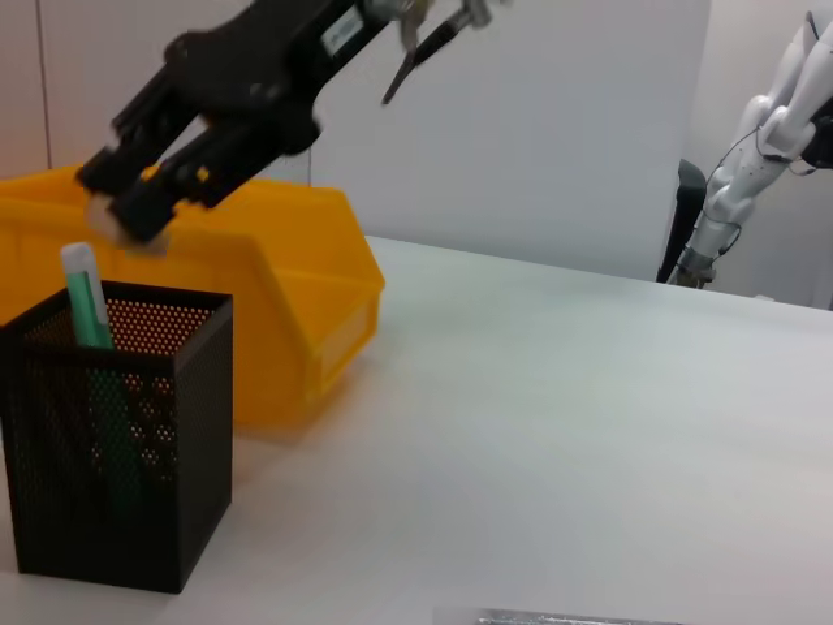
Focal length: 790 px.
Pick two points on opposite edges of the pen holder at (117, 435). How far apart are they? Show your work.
Actual size ≈ 13.2 cm
Edge pixels: (116, 283), (116, 585)
Size in pixels = 585 - 283 = 302 px
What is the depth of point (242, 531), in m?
0.378
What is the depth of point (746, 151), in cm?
185.2
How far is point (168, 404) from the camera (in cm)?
30.3
